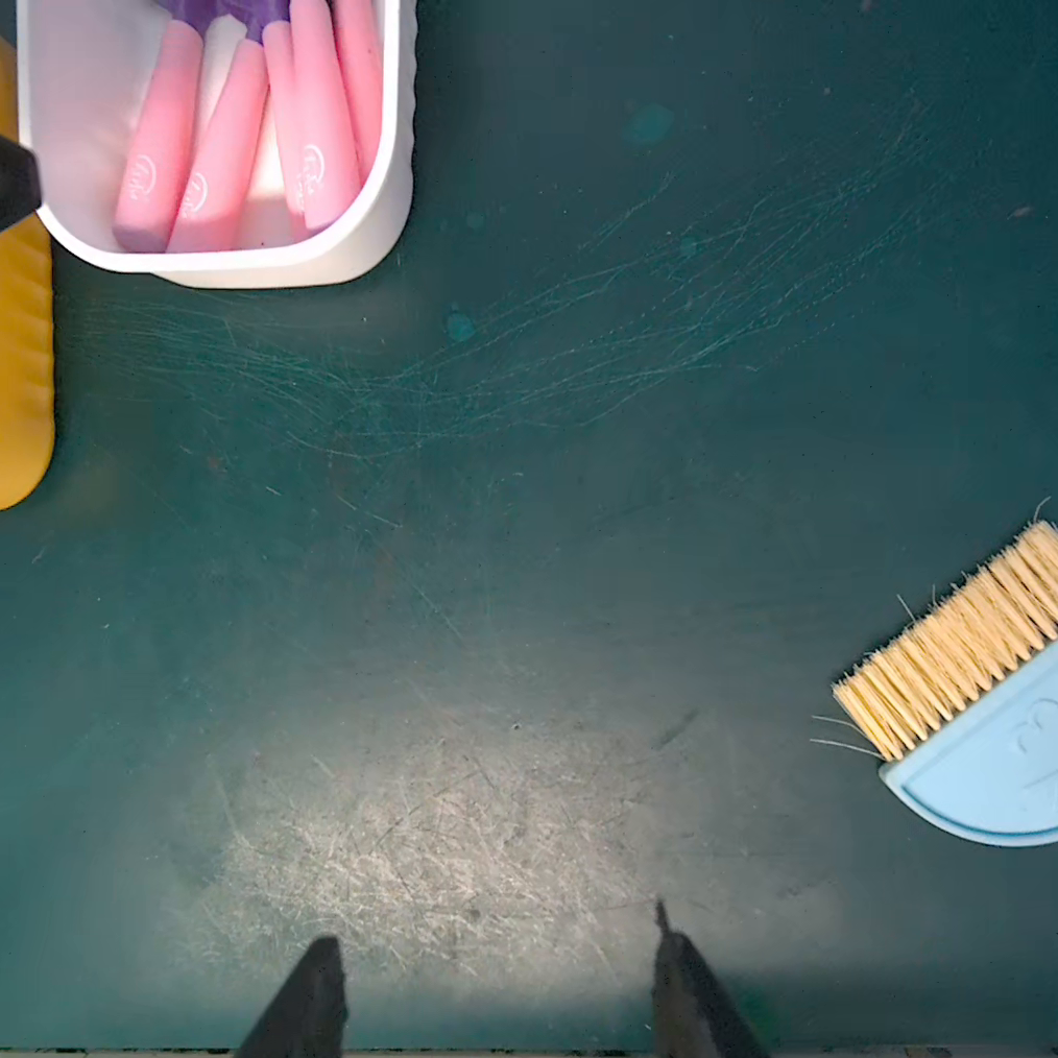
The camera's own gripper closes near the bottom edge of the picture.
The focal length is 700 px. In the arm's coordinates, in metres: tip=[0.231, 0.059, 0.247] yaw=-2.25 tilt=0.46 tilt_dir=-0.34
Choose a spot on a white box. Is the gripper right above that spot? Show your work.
White box: at (98, 89)
Where the gripper would land: (570, 691)
Gap right in the image ≈ -0.221 m
Gap up in the image ≈ 0.260 m
Image right, in the arm's axes = (cos(yaw), sin(yaw)) = (cos(-2.25), sin(-2.25)) = (-0.628, -0.778)
Image up, in the arm's axes = (-sin(yaw), cos(yaw)) = (0.778, -0.628)
Move = gap right · image right + gap up · image up = -0.221 · (-0.628, -0.778) + 0.260 · (0.778, -0.628) = (0.341, 0.009) m
Target = tip + move = (0.231, 0.059) + (0.341, 0.009) = (0.572, 0.068) m
Distance to move = √(0.341² + 0.009²) = 0.341 m
Lined up (within 0.02 m)? 0.341 ≥ 0.02, so no
